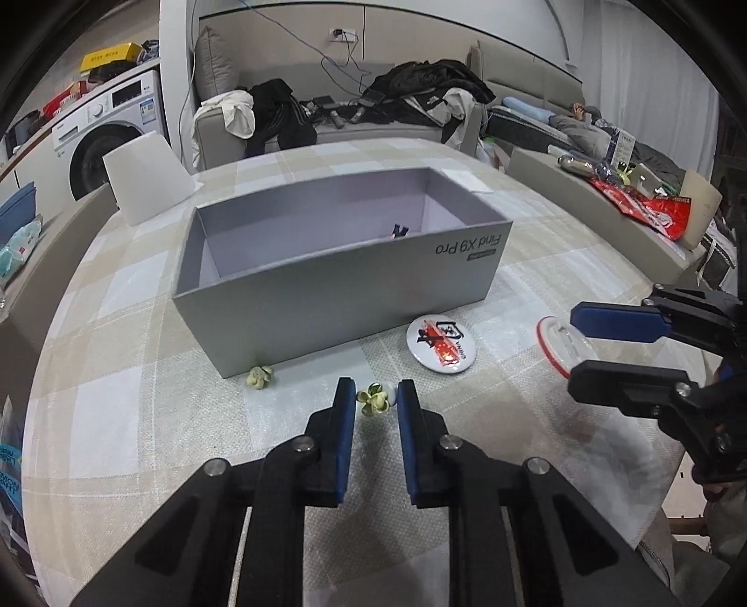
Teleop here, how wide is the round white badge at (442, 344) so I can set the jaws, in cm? 4.2 centimetres
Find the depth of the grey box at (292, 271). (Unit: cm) 11.5 centimetres
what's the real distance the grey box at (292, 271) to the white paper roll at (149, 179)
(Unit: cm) 35.0 centimetres
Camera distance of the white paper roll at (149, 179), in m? 0.264 metres
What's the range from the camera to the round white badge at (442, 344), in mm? 158 millimetres
